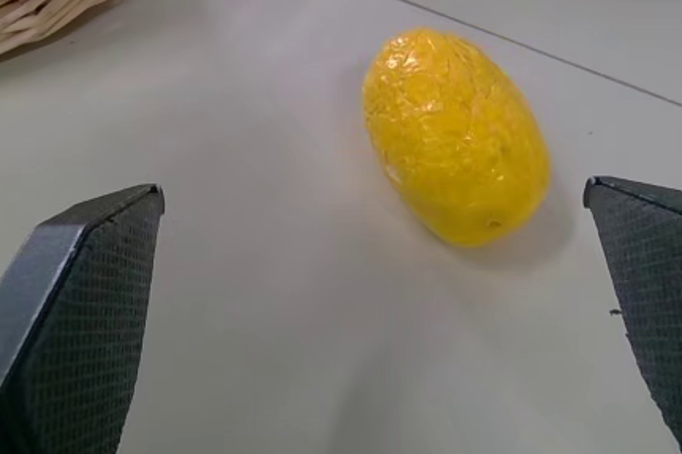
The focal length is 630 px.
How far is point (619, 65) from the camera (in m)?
0.25
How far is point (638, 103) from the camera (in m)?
0.23
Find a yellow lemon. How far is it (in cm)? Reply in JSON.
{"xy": [458, 143], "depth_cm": 16.4}
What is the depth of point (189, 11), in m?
0.27
